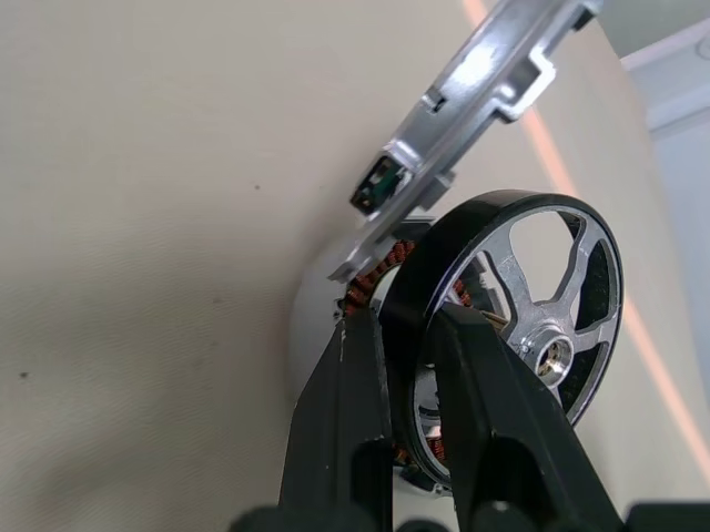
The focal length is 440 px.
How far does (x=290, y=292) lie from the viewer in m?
0.143

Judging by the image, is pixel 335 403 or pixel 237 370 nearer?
pixel 335 403

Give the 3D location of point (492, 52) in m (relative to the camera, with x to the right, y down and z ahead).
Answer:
(0.026, -0.041, 0.081)

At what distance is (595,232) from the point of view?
108 mm

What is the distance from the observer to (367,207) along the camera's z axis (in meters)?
0.092

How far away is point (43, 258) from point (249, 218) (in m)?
0.058

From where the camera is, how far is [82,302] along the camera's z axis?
0.102 meters

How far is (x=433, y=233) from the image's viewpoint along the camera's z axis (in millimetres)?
95

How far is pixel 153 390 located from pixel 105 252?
37 mm

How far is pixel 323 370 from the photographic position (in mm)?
75

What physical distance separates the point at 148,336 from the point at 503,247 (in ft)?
0.292

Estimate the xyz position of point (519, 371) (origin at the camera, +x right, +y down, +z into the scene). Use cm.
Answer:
(2.8, 1.7, 7.2)

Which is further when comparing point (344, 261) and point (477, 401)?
point (344, 261)

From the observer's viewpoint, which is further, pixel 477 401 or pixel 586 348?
pixel 586 348

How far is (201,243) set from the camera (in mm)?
126

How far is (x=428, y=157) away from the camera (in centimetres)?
8.8

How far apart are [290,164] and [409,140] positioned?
0.258 feet

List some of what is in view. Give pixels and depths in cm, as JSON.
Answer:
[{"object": "spoked rotor", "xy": [549, 353], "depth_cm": 10.8}]
